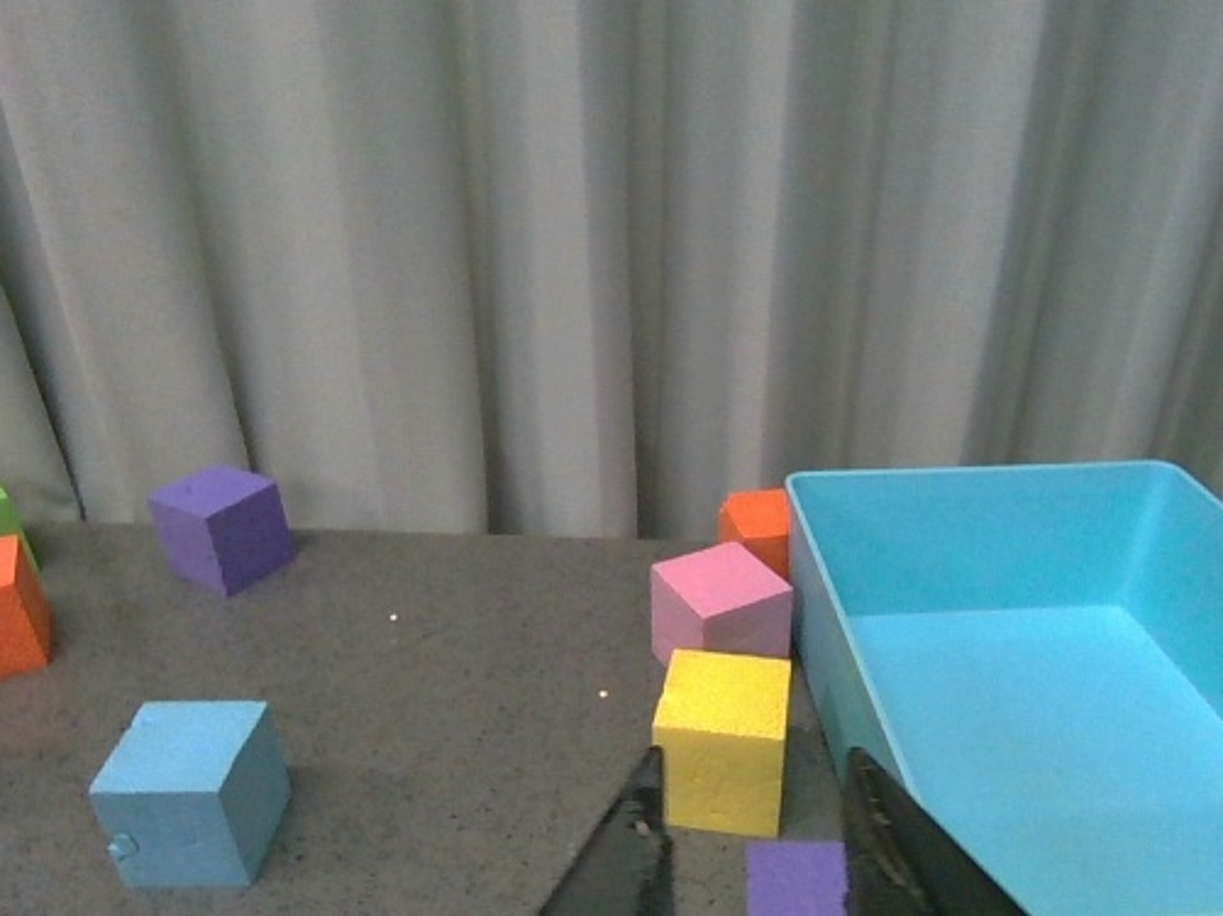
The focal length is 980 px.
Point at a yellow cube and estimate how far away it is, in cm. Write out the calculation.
Pixel: (718, 726)
Endpoints: (713, 828), (725, 655)
Apparent size = √((725 − 713)² + (828 − 655)²) = 173 px
True size ≈ 8.1 cm
Distance from the camera = focal length × true size / apparent size = 980 × 8.1 / 173 = 45.9 cm
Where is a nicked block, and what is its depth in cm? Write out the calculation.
Pixel: (189, 797)
Endpoints: (91, 793), (289, 793)
Apparent size = 289 − 91 = 198 px
True size ≈ 8.7 cm
Distance from the camera = focal length × true size / apparent size = 980 × 8.7 / 198 = 43.1 cm
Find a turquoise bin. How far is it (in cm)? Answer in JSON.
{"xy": [1158, 731], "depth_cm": 51.5}
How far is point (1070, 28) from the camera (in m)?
0.564
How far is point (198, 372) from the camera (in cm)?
65.8
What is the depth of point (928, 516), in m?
0.585
